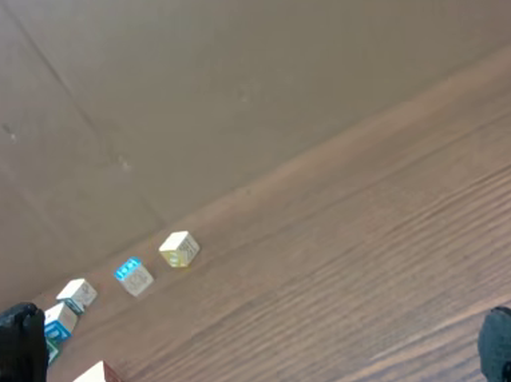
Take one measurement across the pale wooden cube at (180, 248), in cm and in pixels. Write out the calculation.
True span ≈ 4.1 cm
Endpoints: (167, 262), (192, 237)
Apparent span = √((192 - 167)² + (262 - 237)²) = 35 px
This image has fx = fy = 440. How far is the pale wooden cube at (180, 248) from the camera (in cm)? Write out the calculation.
Distance from the camera = focal length · true span / apparent span = 440 · 4.1 / 35 = 51.5 cm
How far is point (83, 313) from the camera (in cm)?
54.6
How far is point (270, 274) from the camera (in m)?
0.428
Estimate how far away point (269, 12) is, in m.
0.555
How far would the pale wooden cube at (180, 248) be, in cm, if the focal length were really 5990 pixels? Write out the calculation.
Distance from the camera = focal length · true span / apparent span = 5990 · 4.1 / 35 = 701.7 cm
